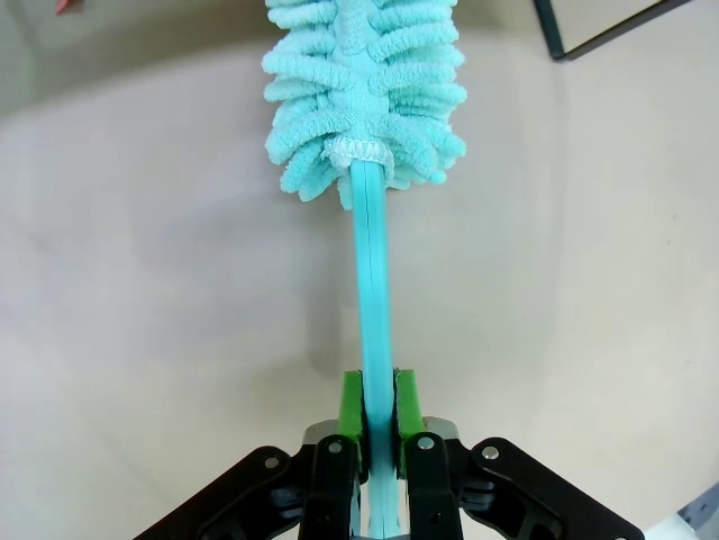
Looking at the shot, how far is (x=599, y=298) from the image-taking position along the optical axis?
8.74 inches

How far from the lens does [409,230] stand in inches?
7.87

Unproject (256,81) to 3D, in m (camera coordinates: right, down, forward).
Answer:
(-0.053, -0.096, 0.180)

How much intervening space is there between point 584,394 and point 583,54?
8.18 inches

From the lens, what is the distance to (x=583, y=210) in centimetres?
21.3

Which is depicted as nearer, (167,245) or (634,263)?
(167,245)

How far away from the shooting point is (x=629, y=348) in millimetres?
231

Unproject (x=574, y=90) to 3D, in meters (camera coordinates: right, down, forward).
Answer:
(0.125, -0.112, 0.204)

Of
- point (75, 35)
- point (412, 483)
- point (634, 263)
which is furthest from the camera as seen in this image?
point (634, 263)

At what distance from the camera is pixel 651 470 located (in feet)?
0.839

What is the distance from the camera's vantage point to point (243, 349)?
0.196m

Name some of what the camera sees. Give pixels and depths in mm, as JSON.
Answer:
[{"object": "teal fluffy duster", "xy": [360, 90], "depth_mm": 119}]

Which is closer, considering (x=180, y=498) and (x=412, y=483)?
(x=412, y=483)

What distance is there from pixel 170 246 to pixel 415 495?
160mm

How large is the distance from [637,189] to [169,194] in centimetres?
27.4

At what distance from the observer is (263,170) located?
186mm

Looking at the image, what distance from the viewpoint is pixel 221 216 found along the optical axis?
0.186 meters

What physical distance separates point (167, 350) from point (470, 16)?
242mm
